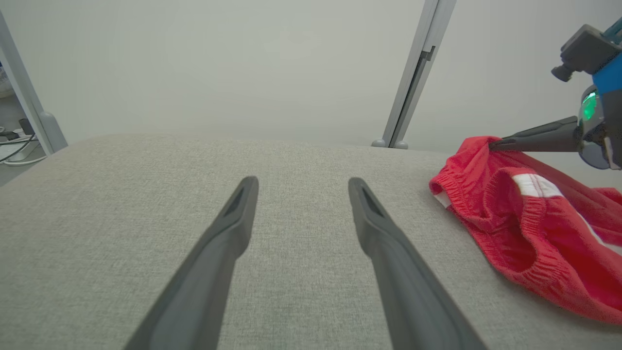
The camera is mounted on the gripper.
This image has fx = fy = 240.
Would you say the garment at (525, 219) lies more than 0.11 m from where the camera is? Yes.
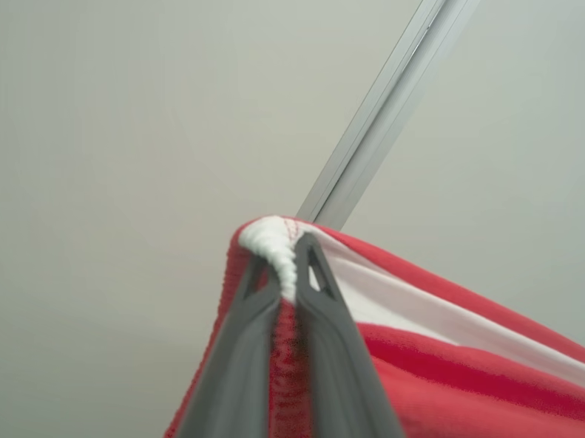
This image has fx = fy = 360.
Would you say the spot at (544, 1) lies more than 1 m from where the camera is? No.
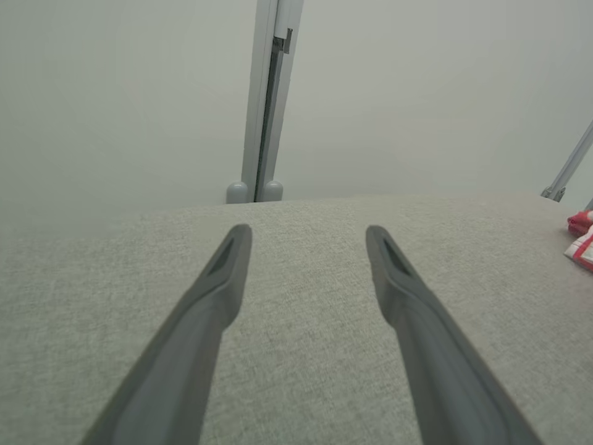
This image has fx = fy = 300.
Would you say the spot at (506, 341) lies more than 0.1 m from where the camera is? Yes.
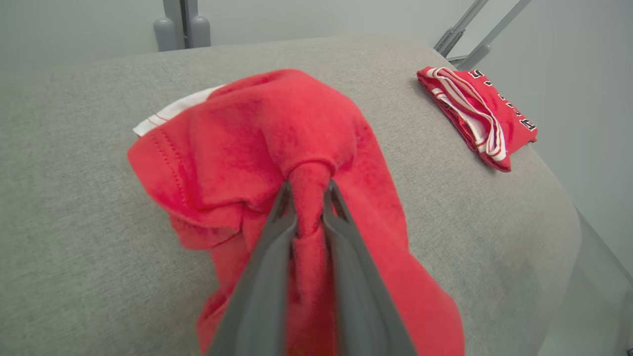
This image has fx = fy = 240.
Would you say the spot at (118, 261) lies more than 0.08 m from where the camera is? Yes.
